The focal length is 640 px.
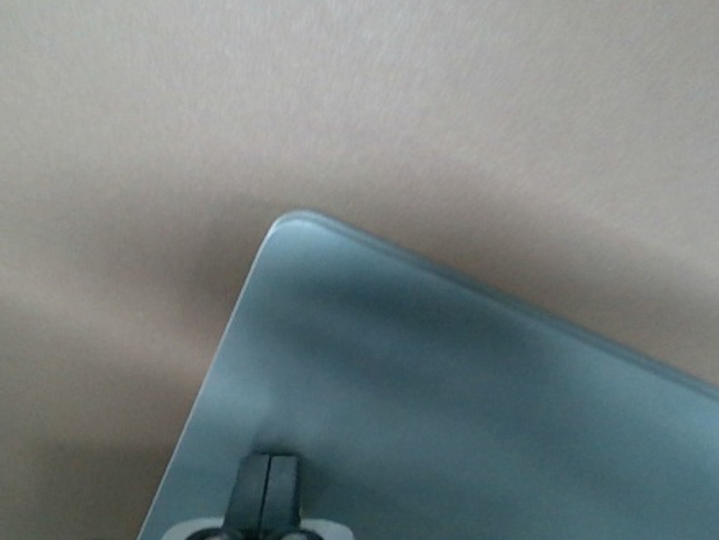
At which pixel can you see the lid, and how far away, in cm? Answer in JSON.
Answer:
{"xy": [485, 412], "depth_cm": 17.0}

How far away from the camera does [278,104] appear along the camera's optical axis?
0.158 metres

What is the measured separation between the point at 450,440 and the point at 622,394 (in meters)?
0.046

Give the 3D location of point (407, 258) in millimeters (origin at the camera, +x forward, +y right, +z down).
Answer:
(164, 12, -3)

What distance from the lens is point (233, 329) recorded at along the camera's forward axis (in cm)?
16.5

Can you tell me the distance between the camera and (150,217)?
16.3cm

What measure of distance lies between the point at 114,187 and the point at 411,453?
4.15 inches

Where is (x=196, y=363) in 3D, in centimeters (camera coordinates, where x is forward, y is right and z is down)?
(17.1, -4.5, 2.6)

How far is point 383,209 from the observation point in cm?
16.4

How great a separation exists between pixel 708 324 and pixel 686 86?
0.201ft

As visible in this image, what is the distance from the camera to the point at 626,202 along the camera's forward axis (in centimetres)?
16.5

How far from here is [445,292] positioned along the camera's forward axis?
164mm

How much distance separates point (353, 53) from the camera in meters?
0.156

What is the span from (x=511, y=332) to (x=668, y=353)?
43 mm

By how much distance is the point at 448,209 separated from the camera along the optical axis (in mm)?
165
